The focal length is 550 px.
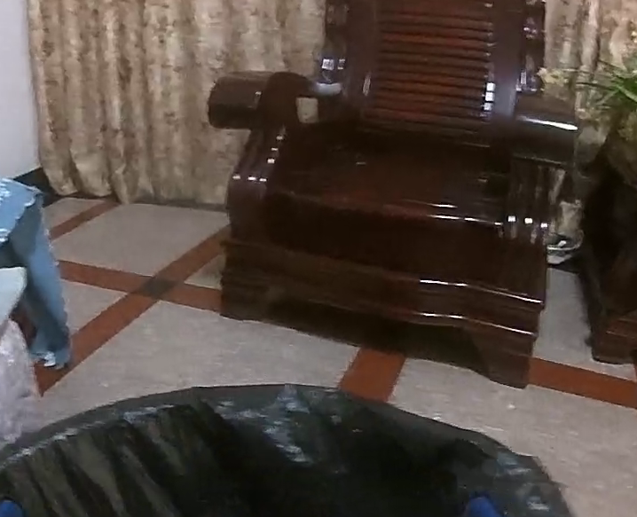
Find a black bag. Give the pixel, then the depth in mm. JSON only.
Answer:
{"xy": [243, 419], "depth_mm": 303}

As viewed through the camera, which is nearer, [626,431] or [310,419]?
[310,419]

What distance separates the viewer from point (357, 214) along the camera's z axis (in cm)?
120.6

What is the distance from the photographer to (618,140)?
1388 millimetres

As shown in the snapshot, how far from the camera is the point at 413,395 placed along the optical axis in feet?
3.763

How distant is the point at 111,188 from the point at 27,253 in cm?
144.3

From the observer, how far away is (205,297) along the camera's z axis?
1.541 metres

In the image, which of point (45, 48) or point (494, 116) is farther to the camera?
point (45, 48)

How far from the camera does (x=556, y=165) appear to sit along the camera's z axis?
1.017m

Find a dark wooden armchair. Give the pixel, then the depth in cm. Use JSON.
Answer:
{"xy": [403, 198], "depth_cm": 125.1}

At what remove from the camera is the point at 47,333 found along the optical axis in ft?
3.796

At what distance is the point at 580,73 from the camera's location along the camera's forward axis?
60.48 inches

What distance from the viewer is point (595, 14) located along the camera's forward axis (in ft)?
4.780

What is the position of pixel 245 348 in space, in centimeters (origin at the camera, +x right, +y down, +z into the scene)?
(-17.7, 21.9, 130.3)

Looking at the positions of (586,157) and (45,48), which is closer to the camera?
(586,157)

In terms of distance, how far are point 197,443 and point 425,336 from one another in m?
1.114

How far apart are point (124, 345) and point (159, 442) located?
108.0 cm

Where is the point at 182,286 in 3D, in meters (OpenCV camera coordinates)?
(-0.407, 0.082, 1.605)

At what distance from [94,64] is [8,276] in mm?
2045
